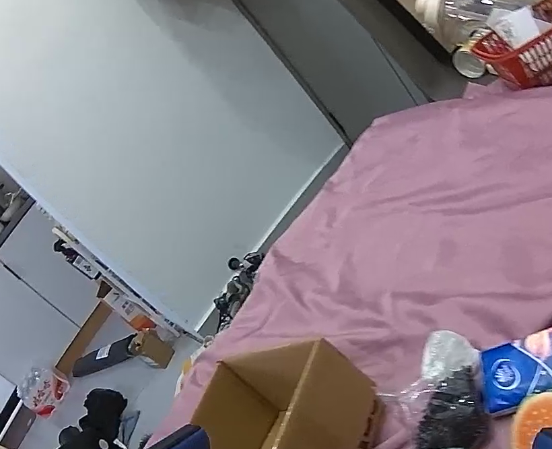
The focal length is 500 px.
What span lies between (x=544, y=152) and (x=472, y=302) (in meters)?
0.215

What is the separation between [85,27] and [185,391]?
1.226 metres

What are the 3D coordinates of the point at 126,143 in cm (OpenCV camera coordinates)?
(-46.5, -25.7, 150.3)

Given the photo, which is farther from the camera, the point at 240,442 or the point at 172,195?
the point at 172,195

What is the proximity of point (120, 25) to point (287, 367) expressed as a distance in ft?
4.522

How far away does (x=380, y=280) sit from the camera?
53.8 cm

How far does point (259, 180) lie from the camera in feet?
5.690

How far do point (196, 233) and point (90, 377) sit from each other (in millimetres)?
1087

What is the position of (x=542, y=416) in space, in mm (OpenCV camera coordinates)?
(162, 115, 261)

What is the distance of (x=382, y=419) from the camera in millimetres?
393

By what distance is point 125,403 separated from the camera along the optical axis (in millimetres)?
1762

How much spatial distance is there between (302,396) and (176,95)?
1.382 meters

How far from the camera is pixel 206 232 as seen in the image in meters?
1.644

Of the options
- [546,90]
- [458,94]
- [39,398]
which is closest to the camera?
[546,90]

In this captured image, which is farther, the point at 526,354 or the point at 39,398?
the point at 39,398

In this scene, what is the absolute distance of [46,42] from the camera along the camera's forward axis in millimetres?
1349

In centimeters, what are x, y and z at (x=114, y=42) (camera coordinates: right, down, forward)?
(-52.1, -57.9, 145.5)

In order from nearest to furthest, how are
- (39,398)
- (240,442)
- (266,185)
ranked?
1. (240,442)
2. (266,185)
3. (39,398)

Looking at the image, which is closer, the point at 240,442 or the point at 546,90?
the point at 240,442

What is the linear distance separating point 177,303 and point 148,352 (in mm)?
274

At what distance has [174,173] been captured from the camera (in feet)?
5.193

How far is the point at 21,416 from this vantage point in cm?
260.4

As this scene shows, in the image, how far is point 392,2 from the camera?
0.815 metres
